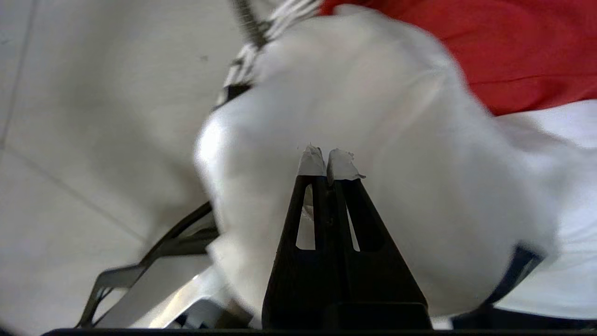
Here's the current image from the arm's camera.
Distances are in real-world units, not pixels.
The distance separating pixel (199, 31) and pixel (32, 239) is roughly 743 mm.
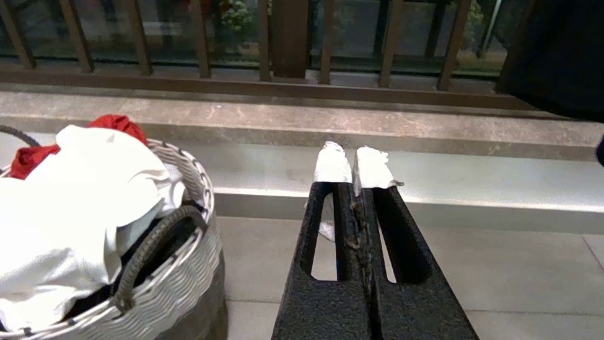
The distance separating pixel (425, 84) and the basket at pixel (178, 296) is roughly 640 mm.
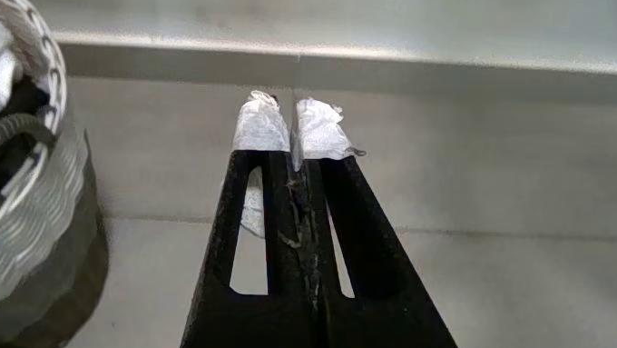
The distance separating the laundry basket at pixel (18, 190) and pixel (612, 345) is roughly 718 mm.
